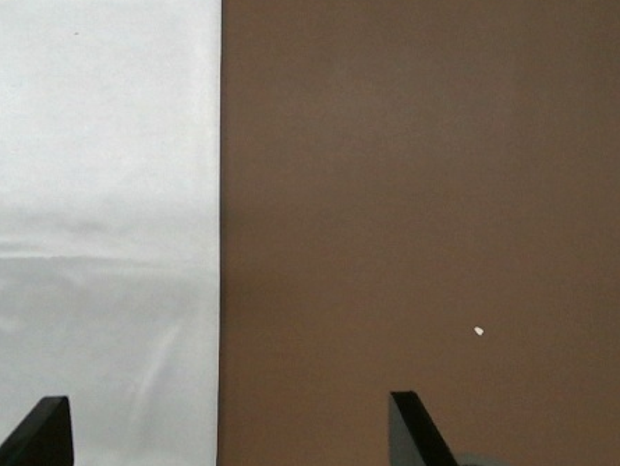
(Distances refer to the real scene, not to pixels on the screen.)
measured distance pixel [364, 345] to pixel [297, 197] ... 18.4 cm
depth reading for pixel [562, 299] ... 62.7 cm
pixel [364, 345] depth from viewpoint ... 62.3 cm
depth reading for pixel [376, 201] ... 59.9 cm
